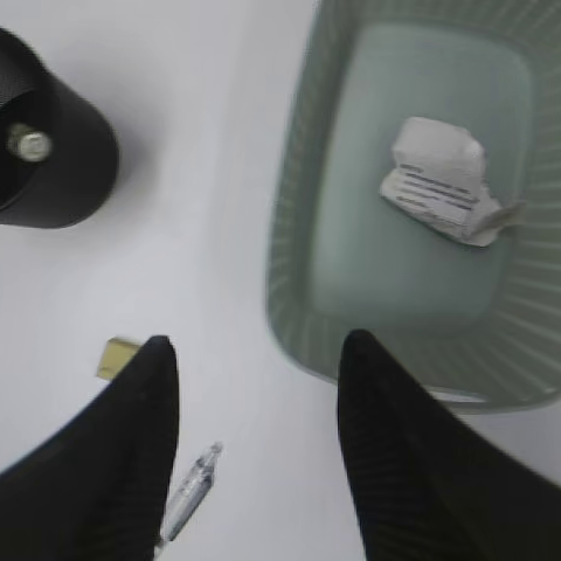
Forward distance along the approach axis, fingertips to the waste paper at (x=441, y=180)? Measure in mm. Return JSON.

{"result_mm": 191}

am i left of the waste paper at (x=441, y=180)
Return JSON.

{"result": true}

